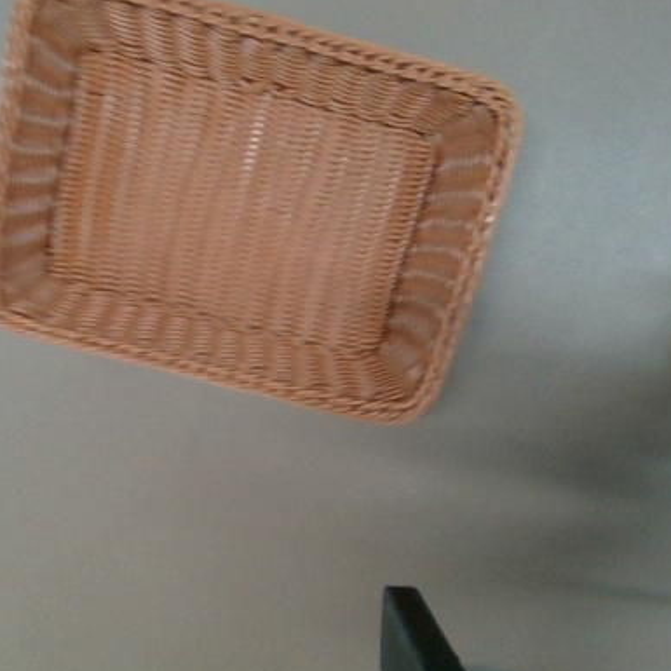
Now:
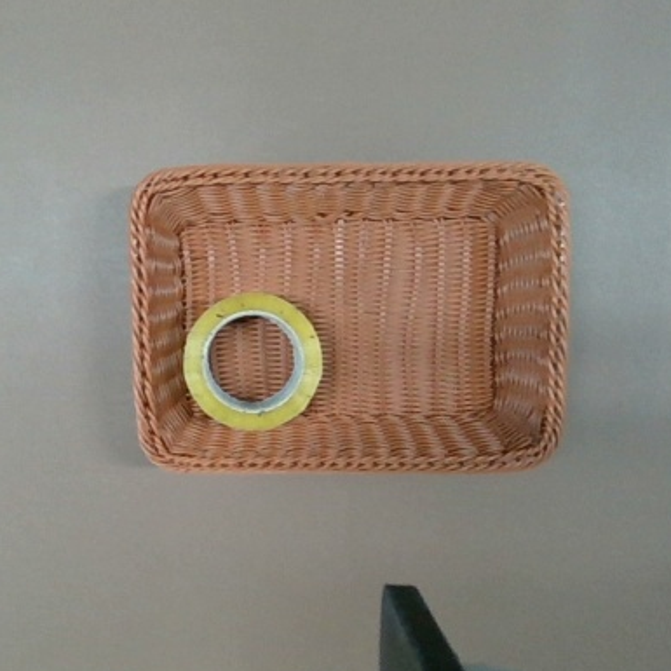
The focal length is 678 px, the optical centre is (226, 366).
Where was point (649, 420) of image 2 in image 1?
[530, 402]
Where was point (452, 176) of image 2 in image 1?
[401, 71]
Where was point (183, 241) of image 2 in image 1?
[81, 67]
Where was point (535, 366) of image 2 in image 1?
[432, 317]
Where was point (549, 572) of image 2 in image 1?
[386, 529]
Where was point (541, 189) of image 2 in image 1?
[495, 116]
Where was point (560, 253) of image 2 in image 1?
[492, 197]
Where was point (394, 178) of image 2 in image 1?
[335, 54]
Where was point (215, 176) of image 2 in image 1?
out of view
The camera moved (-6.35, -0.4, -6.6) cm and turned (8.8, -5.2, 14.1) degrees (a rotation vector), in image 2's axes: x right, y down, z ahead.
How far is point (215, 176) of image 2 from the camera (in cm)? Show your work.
Match in image 1: out of view, so can't triangulate
Depth by eye ≈ 52.6 cm
